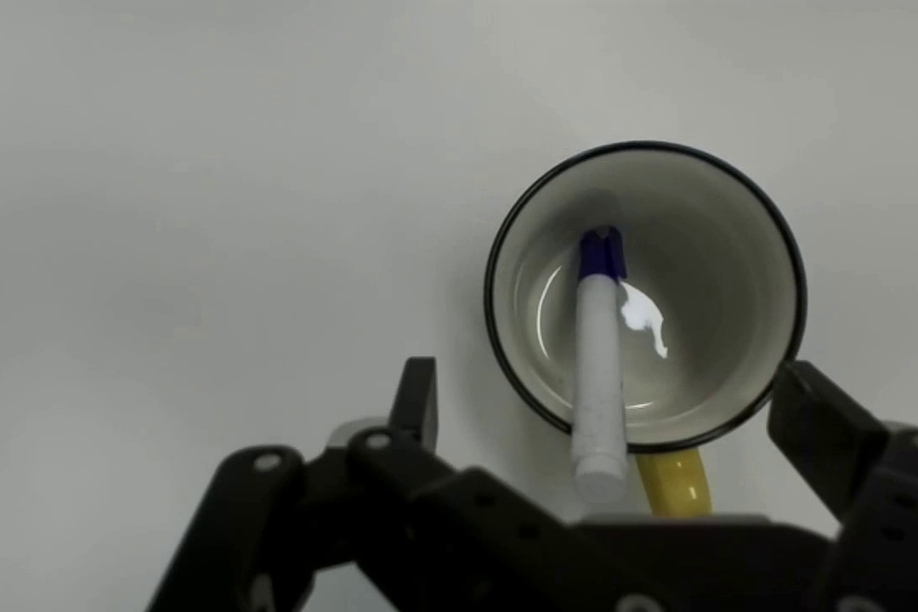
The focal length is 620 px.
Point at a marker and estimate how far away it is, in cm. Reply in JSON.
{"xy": [598, 443], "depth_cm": 16.1}
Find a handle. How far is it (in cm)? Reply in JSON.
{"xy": [674, 474], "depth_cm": 18.7}
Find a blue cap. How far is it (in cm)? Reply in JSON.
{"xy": [602, 247], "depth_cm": 23.7}
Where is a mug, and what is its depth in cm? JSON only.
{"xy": [711, 287], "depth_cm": 22.8}
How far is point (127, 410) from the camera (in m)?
0.287
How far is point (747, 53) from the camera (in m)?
0.278
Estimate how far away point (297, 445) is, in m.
0.277
